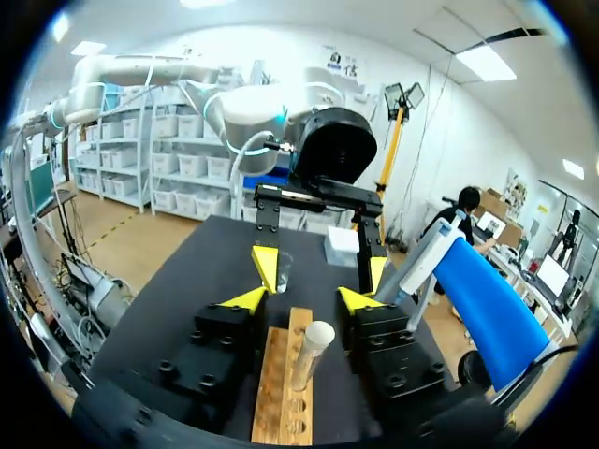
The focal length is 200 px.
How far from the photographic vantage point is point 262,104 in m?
0.272

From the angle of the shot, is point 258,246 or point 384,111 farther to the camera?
point 384,111

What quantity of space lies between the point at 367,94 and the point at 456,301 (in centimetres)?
240.5

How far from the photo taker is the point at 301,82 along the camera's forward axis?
0.259 meters

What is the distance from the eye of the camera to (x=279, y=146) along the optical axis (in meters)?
0.224

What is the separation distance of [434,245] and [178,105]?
282.4cm

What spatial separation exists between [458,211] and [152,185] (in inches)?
102.65

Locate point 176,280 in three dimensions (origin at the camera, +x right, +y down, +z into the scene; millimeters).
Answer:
(-302, 146, 383)

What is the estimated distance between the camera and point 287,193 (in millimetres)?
190

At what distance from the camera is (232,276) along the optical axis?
451 millimetres

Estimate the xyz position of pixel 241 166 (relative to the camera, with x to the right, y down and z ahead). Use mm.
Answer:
(-118, -99, 357)

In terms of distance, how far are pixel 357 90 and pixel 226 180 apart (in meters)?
1.795

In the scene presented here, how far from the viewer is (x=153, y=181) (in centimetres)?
185.1

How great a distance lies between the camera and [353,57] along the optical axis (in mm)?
1723

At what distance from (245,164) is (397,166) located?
2.360m

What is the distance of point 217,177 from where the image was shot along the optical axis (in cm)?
188.9

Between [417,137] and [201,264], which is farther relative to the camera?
[417,137]

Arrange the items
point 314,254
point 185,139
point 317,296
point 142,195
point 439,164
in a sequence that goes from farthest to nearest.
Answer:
point 439,164
point 142,195
point 185,139
point 314,254
point 317,296

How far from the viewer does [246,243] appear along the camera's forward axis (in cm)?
59.9

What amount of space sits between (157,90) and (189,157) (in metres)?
1.016

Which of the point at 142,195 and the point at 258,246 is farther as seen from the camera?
the point at 142,195

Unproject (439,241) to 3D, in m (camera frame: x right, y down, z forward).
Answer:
(0.189, 0.032, 0.226)

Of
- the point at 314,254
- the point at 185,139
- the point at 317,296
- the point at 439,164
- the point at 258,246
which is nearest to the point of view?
the point at 258,246
